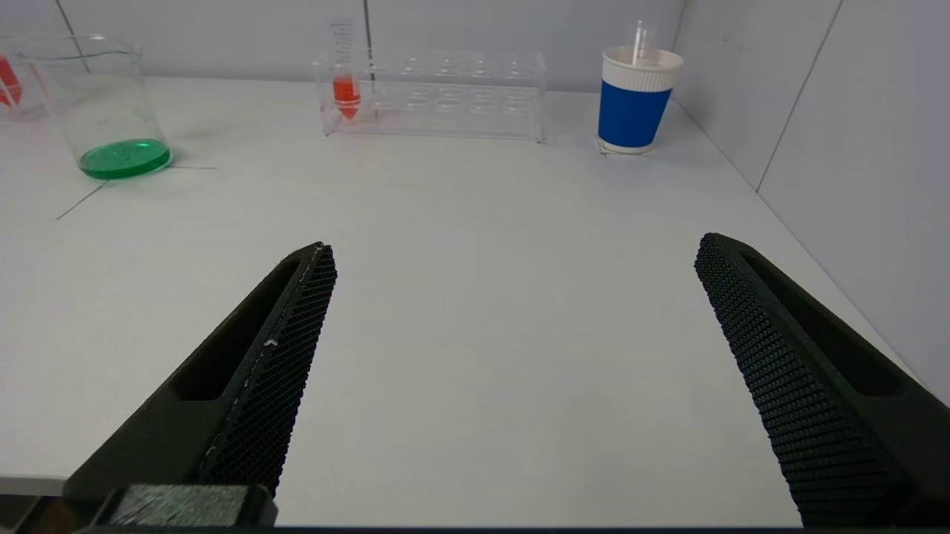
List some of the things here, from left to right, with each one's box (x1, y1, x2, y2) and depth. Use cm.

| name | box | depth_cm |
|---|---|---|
| glass beaker | [17, 35, 171, 179] | 38.4 |
| clear centrifuge tube | [331, 16, 361, 119] | 50.8 |
| blue paper cup | [598, 47, 684, 154] | 46.6 |
| clear centrifuge tube | [627, 20, 657, 66] | 50.0 |

